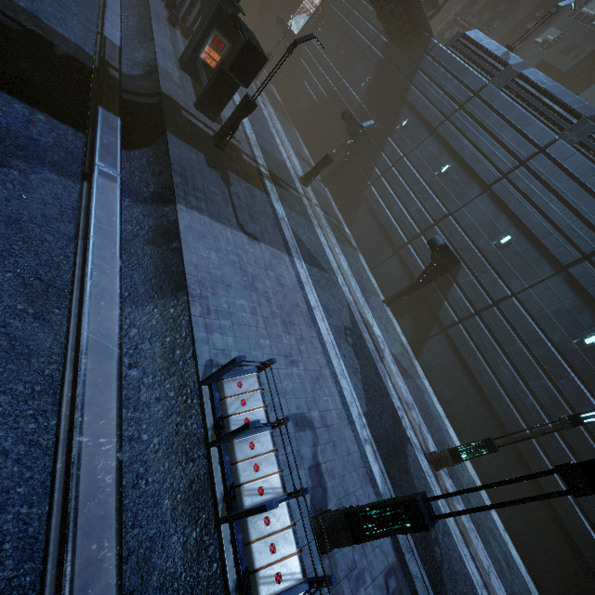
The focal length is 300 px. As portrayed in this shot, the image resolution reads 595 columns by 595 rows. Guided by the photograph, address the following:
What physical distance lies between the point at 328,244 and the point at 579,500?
628 inches

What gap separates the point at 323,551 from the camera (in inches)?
235

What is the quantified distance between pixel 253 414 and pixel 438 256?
13220 mm

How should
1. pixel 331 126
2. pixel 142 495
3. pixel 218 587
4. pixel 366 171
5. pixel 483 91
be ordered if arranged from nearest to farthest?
pixel 218 587 → pixel 142 495 → pixel 483 91 → pixel 366 171 → pixel 331 126

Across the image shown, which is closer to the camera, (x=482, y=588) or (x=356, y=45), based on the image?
(x=482, y=588)

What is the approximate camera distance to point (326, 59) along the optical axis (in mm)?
28766

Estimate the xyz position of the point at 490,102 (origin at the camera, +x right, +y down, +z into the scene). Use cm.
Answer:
(1160, -1171, 1789)

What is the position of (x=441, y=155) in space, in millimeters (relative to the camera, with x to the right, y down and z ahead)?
(9385, -9263, 19438)

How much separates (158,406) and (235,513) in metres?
2.54

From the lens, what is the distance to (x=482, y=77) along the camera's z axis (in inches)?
732

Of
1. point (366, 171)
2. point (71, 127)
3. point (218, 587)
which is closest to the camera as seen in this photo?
point (218, 587)

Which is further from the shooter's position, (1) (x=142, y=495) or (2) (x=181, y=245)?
(2) (x=181, y=245)

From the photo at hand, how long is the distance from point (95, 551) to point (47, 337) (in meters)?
3.68

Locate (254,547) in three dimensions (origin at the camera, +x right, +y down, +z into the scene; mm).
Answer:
(-705, 4071, 4852)

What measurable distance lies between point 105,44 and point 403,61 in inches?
818

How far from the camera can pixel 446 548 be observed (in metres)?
9.42

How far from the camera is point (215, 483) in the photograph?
5262 mm

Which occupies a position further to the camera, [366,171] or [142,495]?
[366,171]

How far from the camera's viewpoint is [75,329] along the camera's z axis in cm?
584

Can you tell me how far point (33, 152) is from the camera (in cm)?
755

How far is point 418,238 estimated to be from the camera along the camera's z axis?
19.0 meters

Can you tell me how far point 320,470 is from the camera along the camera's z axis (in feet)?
23.9

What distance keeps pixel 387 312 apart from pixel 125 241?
48.6 ft
